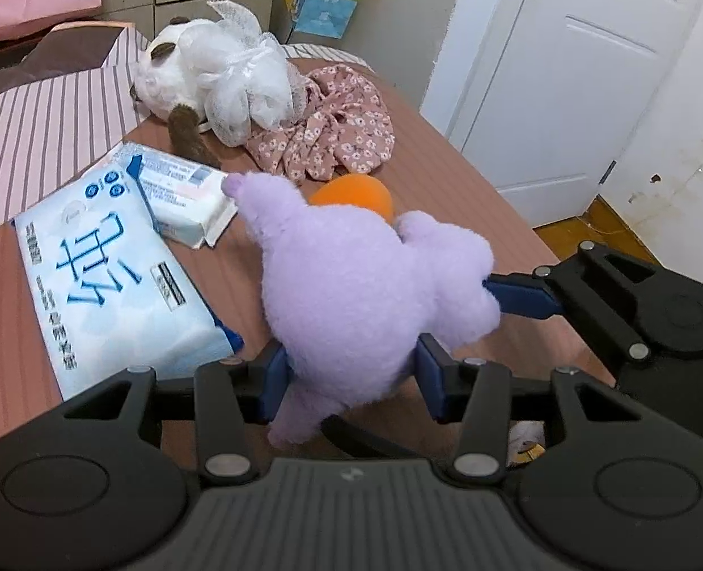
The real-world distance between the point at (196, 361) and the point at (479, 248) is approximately 13.0 cm.
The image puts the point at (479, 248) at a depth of 18.2 cm.
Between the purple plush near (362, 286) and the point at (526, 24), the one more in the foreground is the purple plush near (362, 286).
